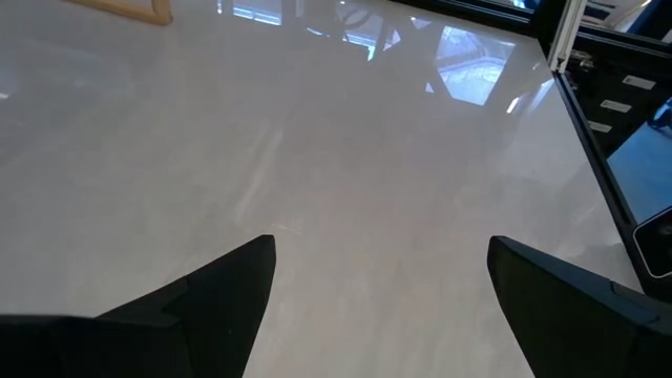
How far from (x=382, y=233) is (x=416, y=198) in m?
0.046

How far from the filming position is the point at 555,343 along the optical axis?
0.247 feet

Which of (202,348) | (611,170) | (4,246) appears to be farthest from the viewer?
(611,170)

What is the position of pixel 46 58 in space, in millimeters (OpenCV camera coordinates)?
(-263, -122, 304)

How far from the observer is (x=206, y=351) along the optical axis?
6.6 centimetres

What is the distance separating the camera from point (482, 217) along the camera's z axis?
0.258m

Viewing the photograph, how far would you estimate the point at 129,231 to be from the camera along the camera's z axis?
205mm

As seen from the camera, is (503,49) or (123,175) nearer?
(123,175)

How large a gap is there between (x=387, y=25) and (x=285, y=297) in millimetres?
416

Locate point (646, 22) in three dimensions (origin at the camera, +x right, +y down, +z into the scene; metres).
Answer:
(1.375, -0.764, 1.510)

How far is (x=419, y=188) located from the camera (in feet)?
0.879

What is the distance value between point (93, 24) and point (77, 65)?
0.083 metres

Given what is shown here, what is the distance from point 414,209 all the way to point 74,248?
0.217 metres

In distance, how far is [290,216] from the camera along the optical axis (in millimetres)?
231

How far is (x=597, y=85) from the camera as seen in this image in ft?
1.822

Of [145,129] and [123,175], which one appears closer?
[123,175]

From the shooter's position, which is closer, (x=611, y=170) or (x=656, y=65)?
(x=611, y=170)

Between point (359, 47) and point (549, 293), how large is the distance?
0.393 meters

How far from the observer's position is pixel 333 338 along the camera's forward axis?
18.3 cm

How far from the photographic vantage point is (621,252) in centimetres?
25.7

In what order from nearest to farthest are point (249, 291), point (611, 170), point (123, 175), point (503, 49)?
point (249, 291)
point (123, 175)
point (611, 170)
point (503, 49)

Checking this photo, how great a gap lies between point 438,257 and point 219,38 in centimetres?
32.8

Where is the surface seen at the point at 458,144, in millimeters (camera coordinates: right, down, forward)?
(111, -45, 315)
